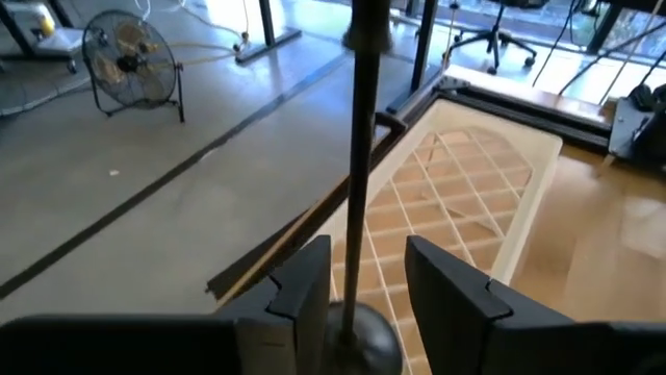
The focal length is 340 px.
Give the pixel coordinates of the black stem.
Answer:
(363, 156)

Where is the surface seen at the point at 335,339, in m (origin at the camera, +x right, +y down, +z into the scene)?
(0.000, 0.085, 0.192)

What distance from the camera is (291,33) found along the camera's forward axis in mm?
3031

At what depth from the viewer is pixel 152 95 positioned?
6.918ft

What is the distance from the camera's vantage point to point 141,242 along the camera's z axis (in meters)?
1.470

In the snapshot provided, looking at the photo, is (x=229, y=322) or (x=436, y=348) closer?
(x=229, y=322)

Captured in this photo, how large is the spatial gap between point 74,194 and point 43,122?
0.827 metres

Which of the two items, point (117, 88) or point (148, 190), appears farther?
point (117, 88)

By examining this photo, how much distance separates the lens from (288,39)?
300.3 cm

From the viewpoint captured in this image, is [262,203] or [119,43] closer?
[262,203]

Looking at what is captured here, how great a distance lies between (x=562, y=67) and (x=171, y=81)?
2.820m

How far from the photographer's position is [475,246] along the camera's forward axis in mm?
262

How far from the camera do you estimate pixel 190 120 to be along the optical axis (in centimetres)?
212.8

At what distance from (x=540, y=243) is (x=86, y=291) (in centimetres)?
155.4

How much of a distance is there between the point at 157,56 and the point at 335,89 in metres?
1.137

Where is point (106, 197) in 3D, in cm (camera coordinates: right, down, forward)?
(-113.9, 3.2, 165.7)

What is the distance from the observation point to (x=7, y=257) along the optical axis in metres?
1.416

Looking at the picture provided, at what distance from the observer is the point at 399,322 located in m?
0.226
